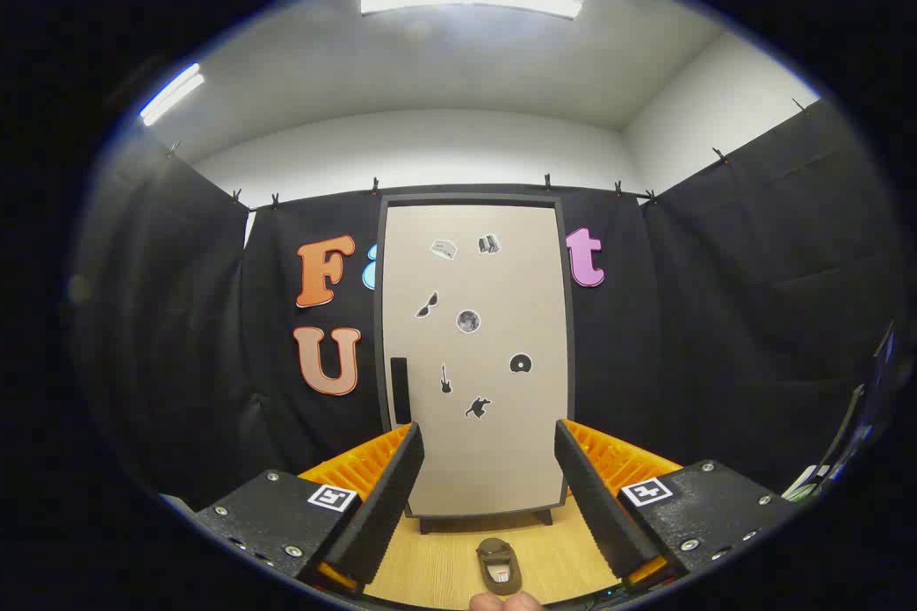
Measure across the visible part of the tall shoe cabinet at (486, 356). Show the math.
Actual span ≈ 36.0 cm
Endpoints: (381, 356), (573, 356)
Apparent span = 573 - 381 = 192 px
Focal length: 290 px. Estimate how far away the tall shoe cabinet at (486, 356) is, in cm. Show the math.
Distance from the camera = focal length · actual span / apparent span = 290 · 36.0 / 192 = 54.4 cm
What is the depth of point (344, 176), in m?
1.35
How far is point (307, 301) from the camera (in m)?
0.96
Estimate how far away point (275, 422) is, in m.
0.84
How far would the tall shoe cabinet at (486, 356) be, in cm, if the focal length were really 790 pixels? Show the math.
Distance from the camera = focal length · actual span / apparent span = 790 · 36.0 / 192 = 148.1 cm
